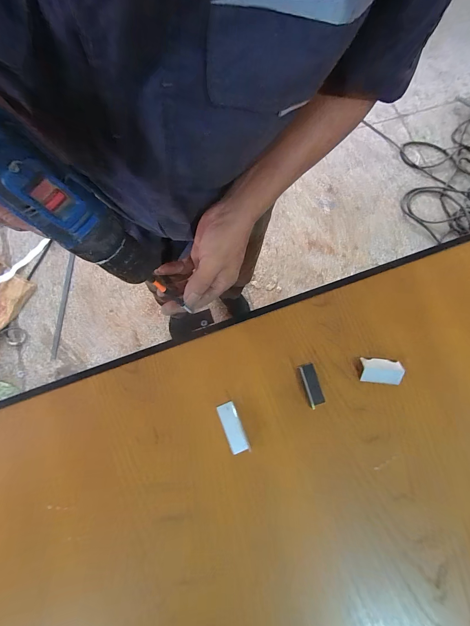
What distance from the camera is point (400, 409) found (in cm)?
30.6

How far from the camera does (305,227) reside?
56.16 inches

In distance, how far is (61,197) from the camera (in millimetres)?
180

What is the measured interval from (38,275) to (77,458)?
1.465 m

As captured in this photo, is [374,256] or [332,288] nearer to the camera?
[332,288]

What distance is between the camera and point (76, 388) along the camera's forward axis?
12.71 inches

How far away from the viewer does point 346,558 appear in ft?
0.913

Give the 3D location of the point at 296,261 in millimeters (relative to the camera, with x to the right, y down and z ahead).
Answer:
(327, -276, 1396)

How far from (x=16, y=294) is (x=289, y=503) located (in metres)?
1.668

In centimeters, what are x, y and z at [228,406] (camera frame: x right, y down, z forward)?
(-0.7, 10.8, 30.9)

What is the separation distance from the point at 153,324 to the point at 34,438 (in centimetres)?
105.2

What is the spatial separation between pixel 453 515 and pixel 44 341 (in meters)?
1.610

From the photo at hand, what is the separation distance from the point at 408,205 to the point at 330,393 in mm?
1579

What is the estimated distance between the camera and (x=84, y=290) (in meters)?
1.397

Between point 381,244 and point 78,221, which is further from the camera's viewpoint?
point 381,244

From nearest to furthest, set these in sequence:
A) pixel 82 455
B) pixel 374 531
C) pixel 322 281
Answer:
pixel 374 531 → pixel 82 455 → pixel 322 281

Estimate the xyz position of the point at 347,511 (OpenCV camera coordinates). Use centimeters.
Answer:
(12.1, 21.1, 28.5)

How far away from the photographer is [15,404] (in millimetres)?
325

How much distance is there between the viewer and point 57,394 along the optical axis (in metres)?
0.322

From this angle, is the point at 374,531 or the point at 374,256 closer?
the point at 374,531

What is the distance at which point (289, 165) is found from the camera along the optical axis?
31.2 cm

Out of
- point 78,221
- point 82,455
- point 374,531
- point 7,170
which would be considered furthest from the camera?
point 82,455

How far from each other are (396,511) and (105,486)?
31.5 cm
